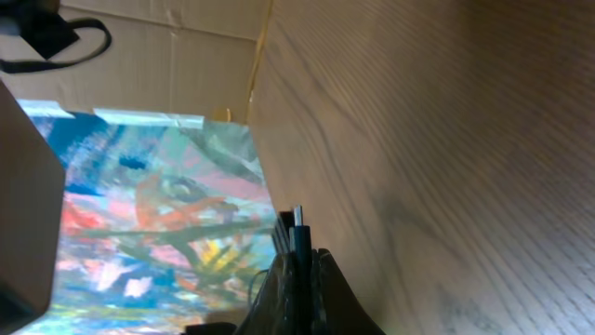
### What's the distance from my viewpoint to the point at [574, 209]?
It's about 14.6 centimeters away.

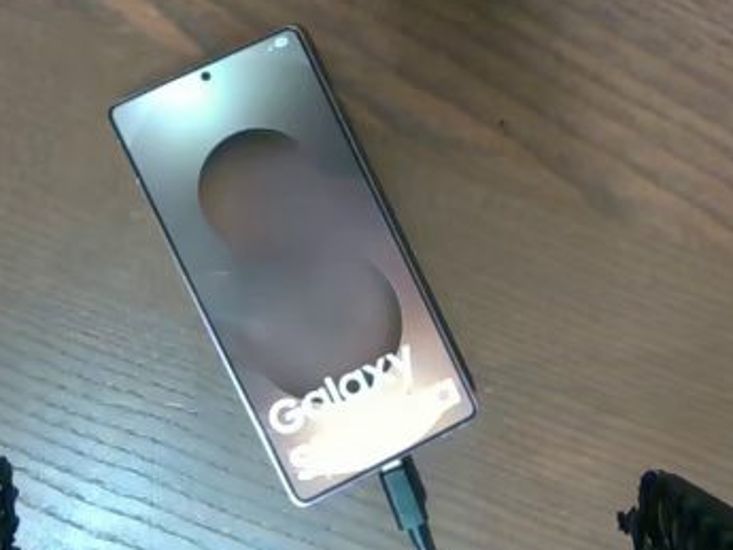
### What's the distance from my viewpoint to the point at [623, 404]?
It's about 28.6 centimeters away.

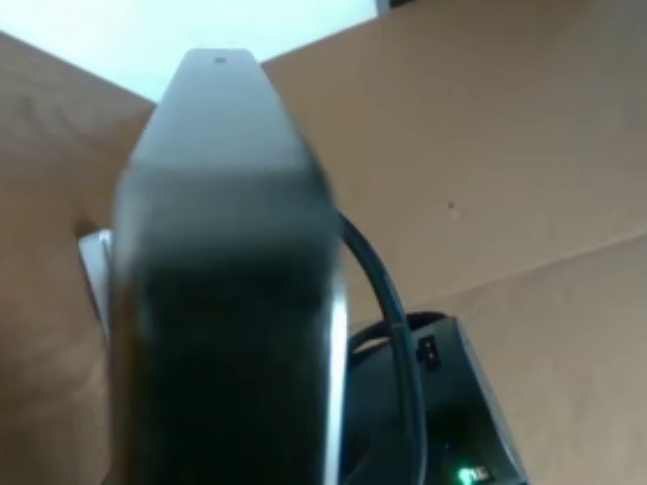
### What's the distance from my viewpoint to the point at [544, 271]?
It's about 104.7 centimeters away.

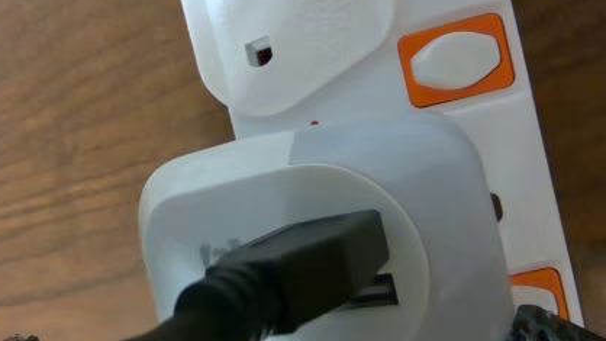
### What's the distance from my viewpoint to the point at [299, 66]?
It's about 10.5 centimeters away.

